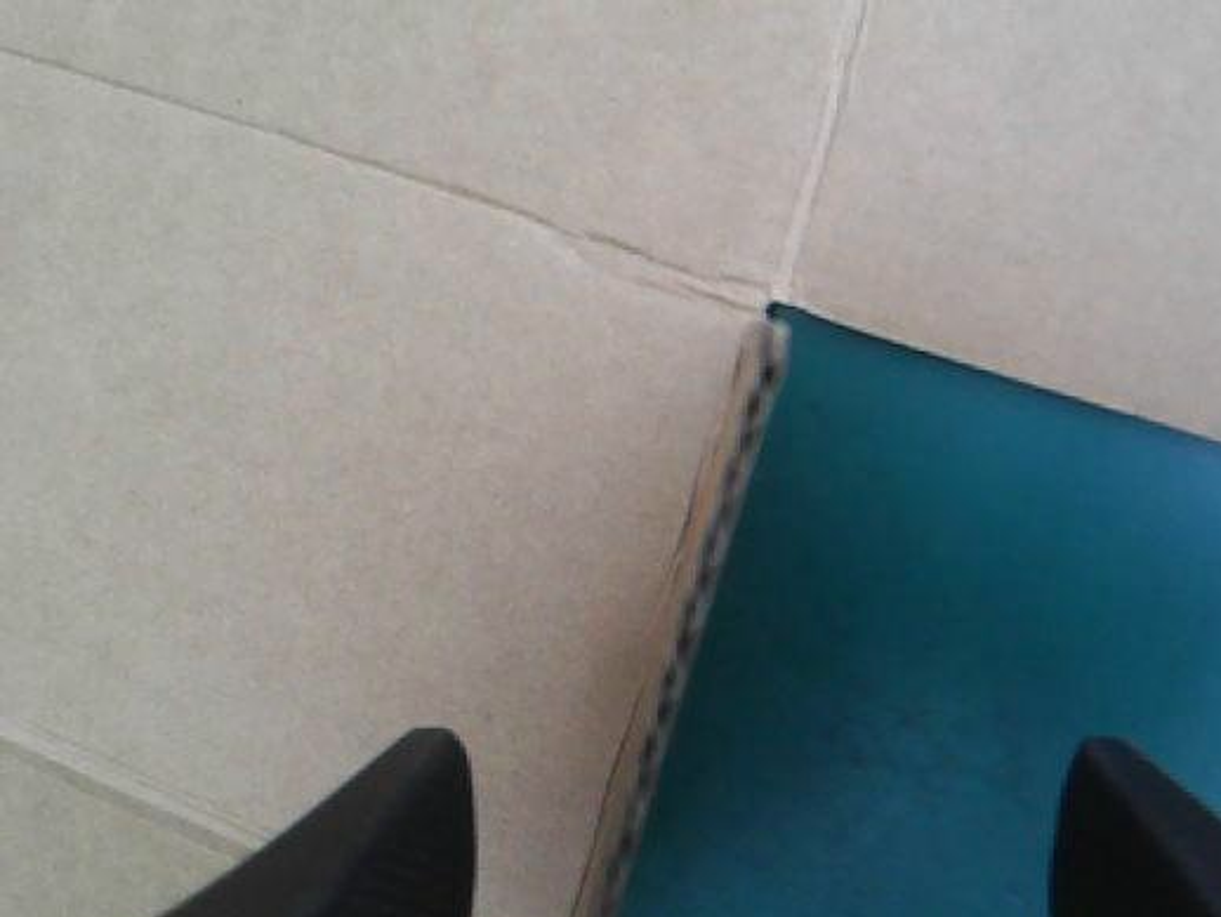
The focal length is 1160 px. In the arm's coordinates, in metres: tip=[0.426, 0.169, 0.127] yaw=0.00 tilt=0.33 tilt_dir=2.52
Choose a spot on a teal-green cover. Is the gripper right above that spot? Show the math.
Teal-green cover: at (988, 611)
Going straight down, the gripper lands at: (837, 697)
Gap right in the picture ≈ 0.020 m
Gap up in the picture ≈ 0.014 m
Picture right, in the arm's axes = (cos(yaw), sin(yaw)) = (cos(0.00), sin(0.00)) = (1.000, 0.000)
Picture up, in the arm's axes = (-sin(yaw), cos(yaw)) = (0.000, 1.000)
Move = gap right * picture right + gap up * picture up = 0.020 * (1.000, 0.000) + 0.014 * (0.000, 1.000) = (0.020, 0.014) m
Target = tip + move = (0.426, 0.169) + (0.020, 0.014) = (0.446, 0.183) m
Length of the move = sqrt(0.020^2 + 0.014^2) = 0.024 m
Lined up (within 0.02 m)? 0.024 >= 0.02, so no
